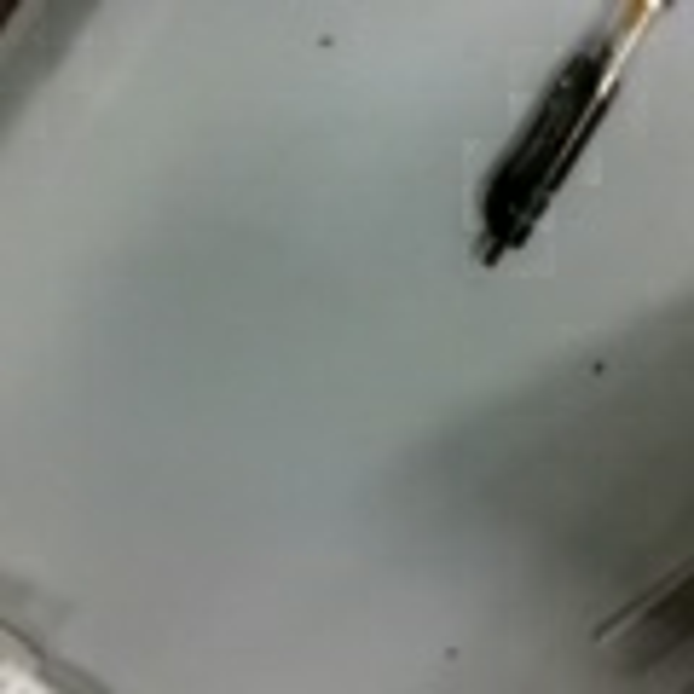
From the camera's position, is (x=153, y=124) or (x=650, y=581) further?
(x=650, y=581)

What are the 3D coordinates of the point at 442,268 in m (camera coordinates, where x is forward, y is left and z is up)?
(0.254, -0.020, 0.031)

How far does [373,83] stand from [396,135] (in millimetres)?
15

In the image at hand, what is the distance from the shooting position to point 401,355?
26.7cm

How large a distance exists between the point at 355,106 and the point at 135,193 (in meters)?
0.067

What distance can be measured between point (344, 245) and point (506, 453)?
8.7 cm

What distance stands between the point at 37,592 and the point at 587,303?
214 millimetres

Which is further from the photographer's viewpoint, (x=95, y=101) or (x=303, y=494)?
(x=303, y=494)

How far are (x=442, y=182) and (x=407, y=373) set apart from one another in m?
0.060

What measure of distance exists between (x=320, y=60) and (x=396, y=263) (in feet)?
0.192

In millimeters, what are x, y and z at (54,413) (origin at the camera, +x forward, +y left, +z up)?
(282, 102, -12)

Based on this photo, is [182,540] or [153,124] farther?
[182,540]

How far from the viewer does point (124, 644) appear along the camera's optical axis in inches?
12.76

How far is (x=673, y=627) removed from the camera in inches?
12.24

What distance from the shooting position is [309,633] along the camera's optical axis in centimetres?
31.9

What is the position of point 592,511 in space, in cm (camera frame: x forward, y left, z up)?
(29.1, -7.2, -4.6)

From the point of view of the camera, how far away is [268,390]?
0.905ft

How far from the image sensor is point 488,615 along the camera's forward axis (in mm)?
313

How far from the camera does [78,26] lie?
229 mm

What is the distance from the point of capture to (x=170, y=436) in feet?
0.934

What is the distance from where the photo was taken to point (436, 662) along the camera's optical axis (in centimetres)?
32.3
